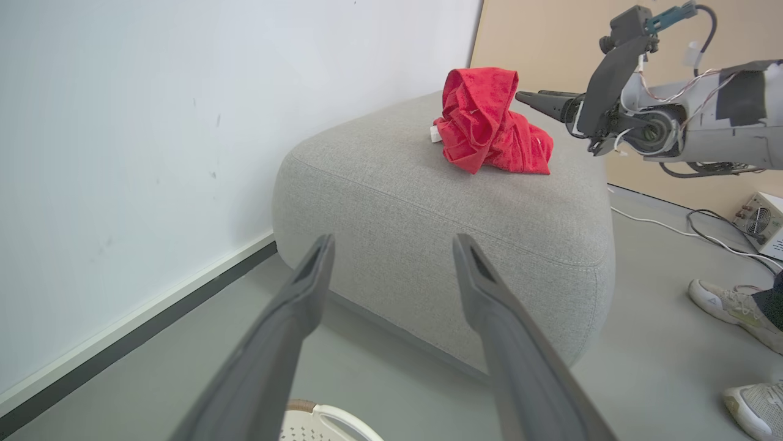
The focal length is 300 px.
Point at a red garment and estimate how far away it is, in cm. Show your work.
Position in the image: (490, 136)
Edges: (493, 165), (494, 67)
Apparent size = √((494 - 493)² + (165 - 67)²) = 98 px
Physical size ≈ 13.0 cm
Depth = focal length · physical size / apparent size = 300 · 13.0 / 98 = 39.8 cm
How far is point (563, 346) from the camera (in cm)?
37.7
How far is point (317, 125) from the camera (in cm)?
69.0
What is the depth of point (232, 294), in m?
0.610
